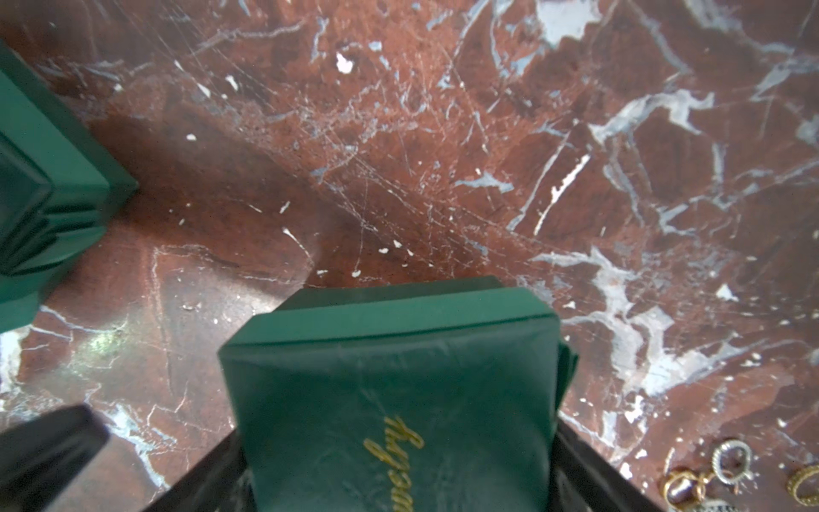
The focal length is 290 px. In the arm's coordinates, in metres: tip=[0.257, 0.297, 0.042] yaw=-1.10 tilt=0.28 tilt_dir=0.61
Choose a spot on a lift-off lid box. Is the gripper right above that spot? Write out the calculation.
Lift-off lid box: pixel (389, 382)
Going straight down, the gripper lands at: (401, 421)
Offset right in the picture ≈ -0.002 m
Offset up in the picture ≈ 0.027 m
Picture right, in the arm's axes = (cos(yaw), sin(yaw)) = (cos(-1.10), sin(-1.10)) = (0.454, -0.891)
Picture up, in the arm's axes = (-sin(yaw), cos(yaw)) = (0.891, 0.454)
Move = offset right × picture right + offset up × picture up = -0.002 × (0.454, -0.891) + 0.027 × (0.891, 0.454) = (0.023, 0.014) m
Goal = tip + move = (0.257, 0.297) + (0.023, 0.014) = (0.280, 0.311) m
Distance to move = √(0.023² + 0.014²) = 0.027 m
Lined up (within 0.02 m)? 0.027 ≥ 0.02, so no
